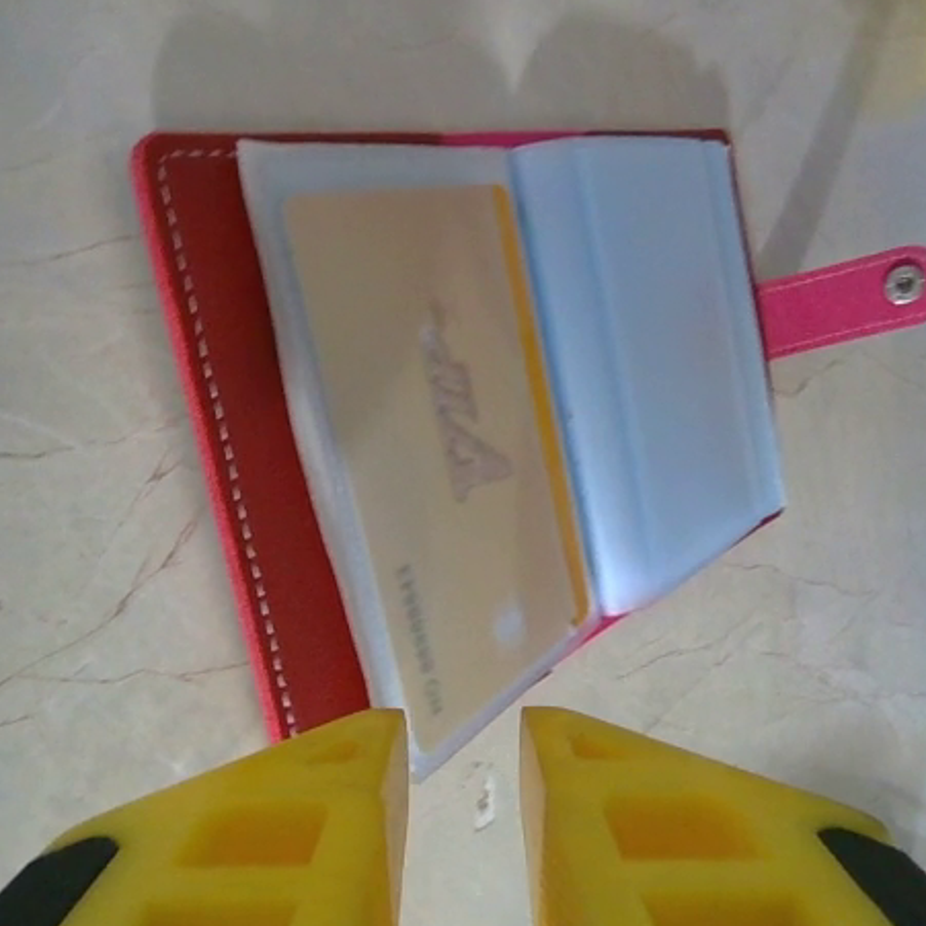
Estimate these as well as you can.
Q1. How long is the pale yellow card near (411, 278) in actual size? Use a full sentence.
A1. The estimated length of the pale yellow card near (411, 278) is 0.09 m.

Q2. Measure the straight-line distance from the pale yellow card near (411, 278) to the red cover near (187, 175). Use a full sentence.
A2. The Euclidean distance from the pale yellow card near (411, 278) to the red cover near (187, 175) measures 0.04 m.

